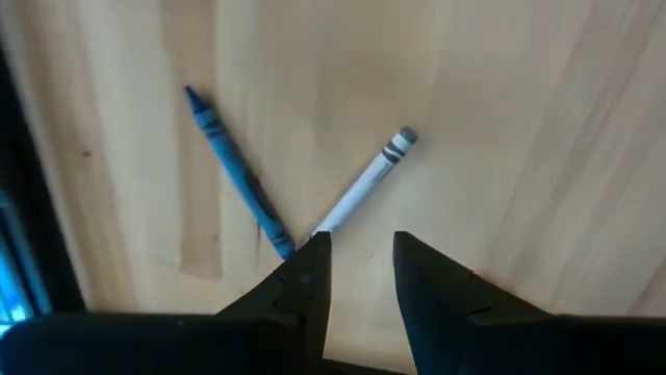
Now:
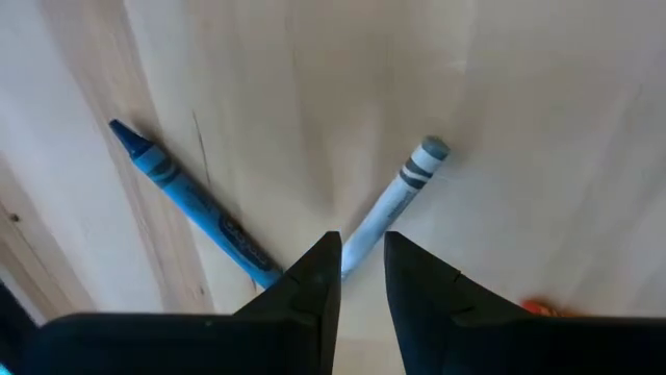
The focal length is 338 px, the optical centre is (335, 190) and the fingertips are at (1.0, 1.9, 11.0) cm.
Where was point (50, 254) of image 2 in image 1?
[104, 190]
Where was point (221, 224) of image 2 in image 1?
[245, 177]
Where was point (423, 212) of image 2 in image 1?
[397, 185]
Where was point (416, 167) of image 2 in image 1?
[394, 146]
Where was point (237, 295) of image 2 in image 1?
[244, 242]
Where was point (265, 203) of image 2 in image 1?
[281, 164]
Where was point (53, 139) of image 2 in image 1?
[137, 94]
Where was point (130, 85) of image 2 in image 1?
[203, 62]
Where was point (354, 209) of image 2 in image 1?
[347, 175]
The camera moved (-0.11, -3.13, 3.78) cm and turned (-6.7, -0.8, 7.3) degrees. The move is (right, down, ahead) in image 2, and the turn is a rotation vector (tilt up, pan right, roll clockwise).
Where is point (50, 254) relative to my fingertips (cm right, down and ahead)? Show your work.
Match in image 1: (104, 190)
Lens distortion: small
With the camera's turn undone = (104, 190) rotated by (6.7, 0.8, -7.3) degrees = (110, 180)
Disparity in y = 180 - 254 = -74 px
Pixels from centre = 180 - 190 = -10 px
Depth = (focal length * move down - pixels from centre * move ahead) / disparity = (338 * (-3.13) - (-10) * 3.78) / (-74) = (-1057.94 - (-37.8)) / (-74) = -1020.14 / (-74) = 13.8 cm
Right of the camera ~ -11.8 cm
Down from the camera ~ 2.7 cm
From the fingertips = (right, down, depth) - fingertips = (-11.8, 2.7, 13.8) - (1.0, 1.9, 11.0) = (-12.8, 0.8, 2.8) cm
Between the fingers? no
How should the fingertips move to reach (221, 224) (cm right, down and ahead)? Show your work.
Match in image 1: (245, 177)
Lens distortion: small
With the camera's turn undone = (245, 177) rotated by (6.7, 0.8, -7.3) degrees = (246, 149)
Disparity in y = 149 - 224 = -75 px
Pixels from centre = 149 - 190 = -41 px
Depth = (focal length * move down - pixels from centre * move ahead) / disparity = (338 * (-3.13) - (-41) * 3.78) / (-75) = (-1057.94 - (-154.98)) / (-75) = -902.96 / (-75) = 12.0 cm
Right of the camera = (x - centre x) * depth / focal length = (221 - 335) * 12.0 / 338 = -4.0 cm
Down from the camera = (y - centre y) * depth / focal length = (224 - 190) * 12.0 / 338 = 1.2 cm
From the fingertips = (right, down, depth) - fingertips = (-4.0, 1.2, 12.0) - (1.0, 1.9, 11.0) = (-5.0, -0.7, 1.0) cm
Between the fingers? no
